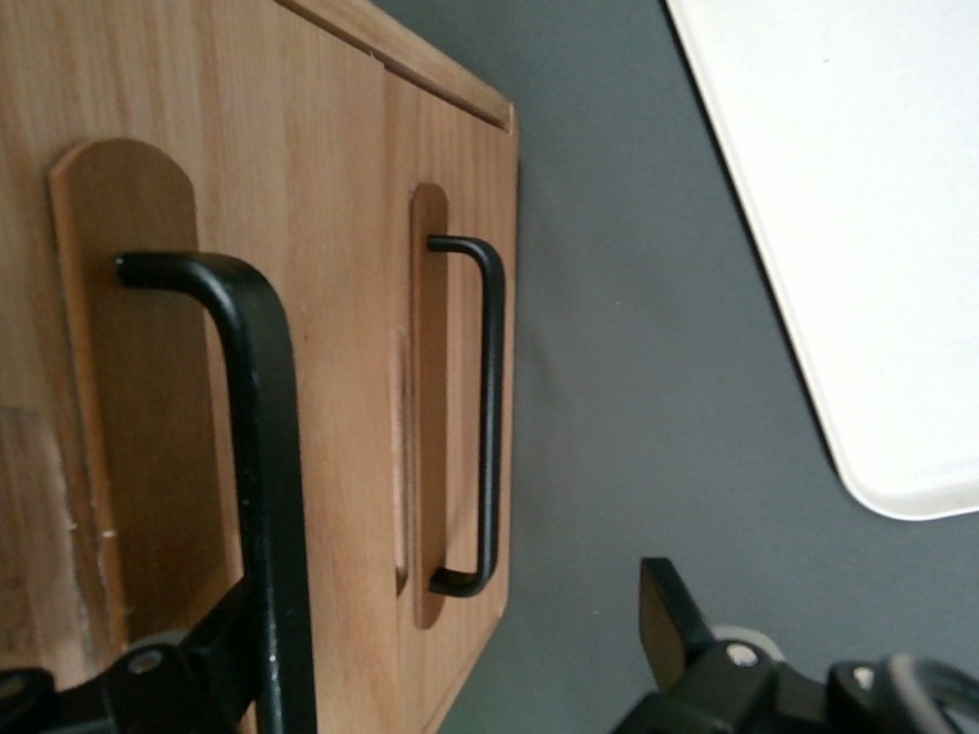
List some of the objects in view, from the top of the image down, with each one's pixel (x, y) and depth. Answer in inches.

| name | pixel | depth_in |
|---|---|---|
| white tray | [846, 130] | 11.9 |
| wooden cabinet | [303, 133] | 6.8 |

